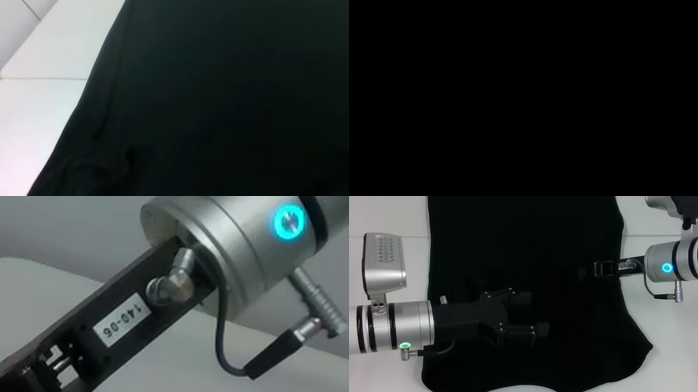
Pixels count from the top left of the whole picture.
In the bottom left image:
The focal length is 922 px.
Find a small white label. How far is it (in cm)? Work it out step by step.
Position in the image: (123, 319)
Edge pixels: (99, 338), (143, 302)
Size in the image = sqrt((143 - 99)^2 + (338 - 302)^2) = 57 px
Physical size ≈ 2.5 cm
Depth = focal length * physical size / size in the image = 922 * 2.5 / 57 = 40.4 cm
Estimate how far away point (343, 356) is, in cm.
83.4
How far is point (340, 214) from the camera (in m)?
0.424
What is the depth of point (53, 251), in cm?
91.4
